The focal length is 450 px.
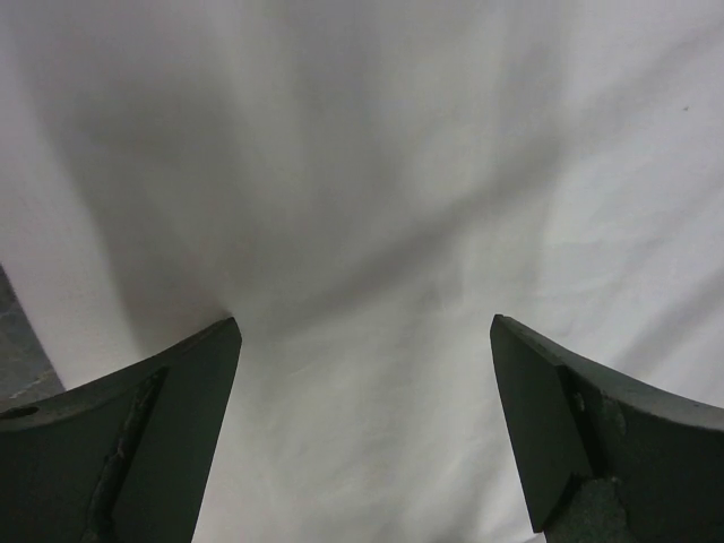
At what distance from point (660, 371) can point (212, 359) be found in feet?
0.686

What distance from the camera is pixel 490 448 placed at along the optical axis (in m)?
0.209

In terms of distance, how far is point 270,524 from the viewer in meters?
0.197

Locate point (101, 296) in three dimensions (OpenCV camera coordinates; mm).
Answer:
(-85, 8, 139)

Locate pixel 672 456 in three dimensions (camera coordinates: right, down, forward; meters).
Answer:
(0.042, 0.025, 0.061)

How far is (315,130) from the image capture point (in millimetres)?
133

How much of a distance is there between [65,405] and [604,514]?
0.099 m

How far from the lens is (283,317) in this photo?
15.7cm

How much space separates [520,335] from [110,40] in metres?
0.134

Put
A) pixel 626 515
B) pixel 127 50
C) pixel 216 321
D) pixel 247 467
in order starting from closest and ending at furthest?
1. pixel 626 515
2. pixel 127 50
3. pixel 216 321
4. pixel 247 467

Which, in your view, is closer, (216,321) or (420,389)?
(216,321)

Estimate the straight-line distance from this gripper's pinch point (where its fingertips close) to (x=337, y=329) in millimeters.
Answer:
18

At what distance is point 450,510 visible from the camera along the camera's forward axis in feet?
0.731

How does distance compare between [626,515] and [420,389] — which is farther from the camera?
[420,389]

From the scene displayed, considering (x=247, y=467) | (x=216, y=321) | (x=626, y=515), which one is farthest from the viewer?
(x=247, y=467)

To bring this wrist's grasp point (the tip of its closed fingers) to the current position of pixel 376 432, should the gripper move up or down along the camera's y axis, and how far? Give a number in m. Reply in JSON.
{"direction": "down", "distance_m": 0.050}

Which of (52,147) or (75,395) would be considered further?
(52,147)

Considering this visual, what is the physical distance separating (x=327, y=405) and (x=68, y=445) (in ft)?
0.389

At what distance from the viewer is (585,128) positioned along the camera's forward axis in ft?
0.503

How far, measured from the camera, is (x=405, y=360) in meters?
0.177

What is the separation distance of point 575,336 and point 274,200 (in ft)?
0.458

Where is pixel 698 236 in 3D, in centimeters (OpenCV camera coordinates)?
(14.0, -1.5, 18.6)

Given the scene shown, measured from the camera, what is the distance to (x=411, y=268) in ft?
0.526

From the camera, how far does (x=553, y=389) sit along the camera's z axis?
0.099 metres

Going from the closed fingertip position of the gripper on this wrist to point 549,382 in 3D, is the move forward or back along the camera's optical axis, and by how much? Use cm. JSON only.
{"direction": "back", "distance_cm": 4.8}

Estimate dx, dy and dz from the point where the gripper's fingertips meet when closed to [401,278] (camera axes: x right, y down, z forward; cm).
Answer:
(1.3, -1.7, 1.2)

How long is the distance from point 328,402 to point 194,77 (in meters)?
0.123
